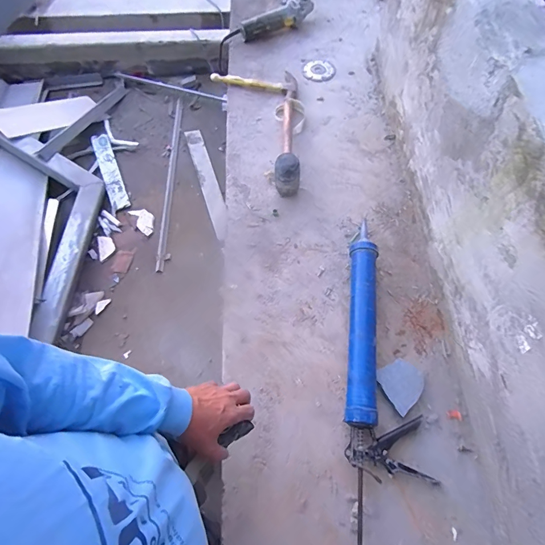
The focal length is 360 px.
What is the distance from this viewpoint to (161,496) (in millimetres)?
316

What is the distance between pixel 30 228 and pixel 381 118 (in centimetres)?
153.1

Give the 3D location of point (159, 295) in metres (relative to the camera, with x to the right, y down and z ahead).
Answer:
(-0.516, 0.103, 1.658)

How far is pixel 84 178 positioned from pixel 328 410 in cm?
177.3

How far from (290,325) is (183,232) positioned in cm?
118.9

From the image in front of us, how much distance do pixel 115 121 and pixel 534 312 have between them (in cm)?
231.7

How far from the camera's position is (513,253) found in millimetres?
547

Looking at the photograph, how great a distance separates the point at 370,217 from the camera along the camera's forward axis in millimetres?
898

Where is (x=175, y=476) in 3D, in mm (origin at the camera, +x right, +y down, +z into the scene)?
(-103, 216, 383)

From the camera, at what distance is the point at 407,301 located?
0.799 meters

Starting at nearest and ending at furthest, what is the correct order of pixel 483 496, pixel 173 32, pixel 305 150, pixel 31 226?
pixel 483 496 < pixel 305 150 < pixel 31 226 < pixel 173 32

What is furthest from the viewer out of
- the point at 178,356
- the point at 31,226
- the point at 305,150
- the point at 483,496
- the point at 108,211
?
the point at 108,211

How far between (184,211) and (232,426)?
147.5cm

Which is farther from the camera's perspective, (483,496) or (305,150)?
(305,150)

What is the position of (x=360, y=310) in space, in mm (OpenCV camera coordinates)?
(177, 78, 731)

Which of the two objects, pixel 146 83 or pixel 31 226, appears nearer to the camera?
pixel 31 226

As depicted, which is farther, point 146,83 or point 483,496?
point 146,83

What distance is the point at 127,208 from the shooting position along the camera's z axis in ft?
6.191

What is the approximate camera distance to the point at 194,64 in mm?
2231

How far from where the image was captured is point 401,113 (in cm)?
96.1

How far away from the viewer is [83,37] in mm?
2244

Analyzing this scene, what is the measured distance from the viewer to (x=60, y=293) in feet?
5.123

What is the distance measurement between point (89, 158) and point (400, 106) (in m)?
1.744
